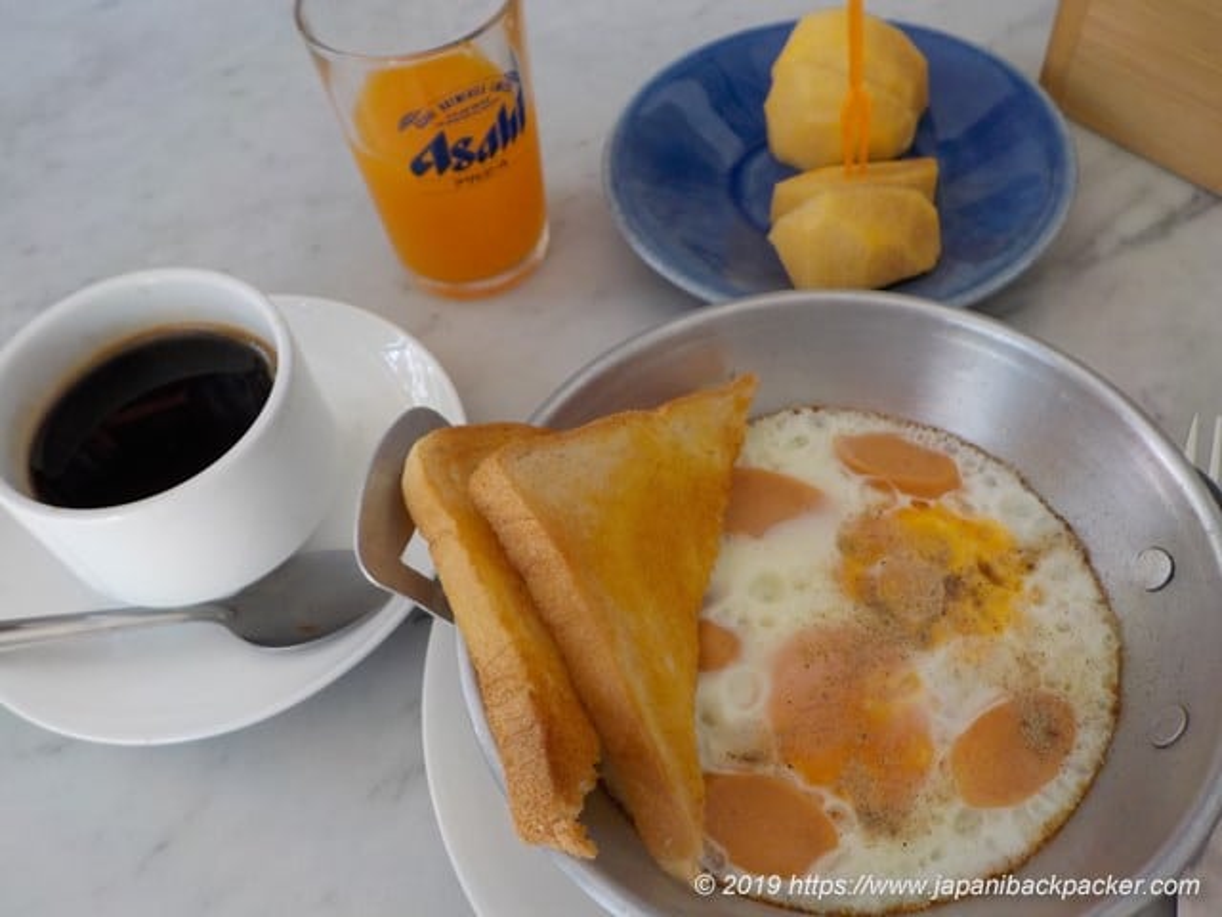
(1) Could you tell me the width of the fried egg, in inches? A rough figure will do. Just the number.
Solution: 5
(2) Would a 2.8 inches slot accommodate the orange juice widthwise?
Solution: yes
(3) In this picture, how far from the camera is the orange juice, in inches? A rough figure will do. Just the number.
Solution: 19
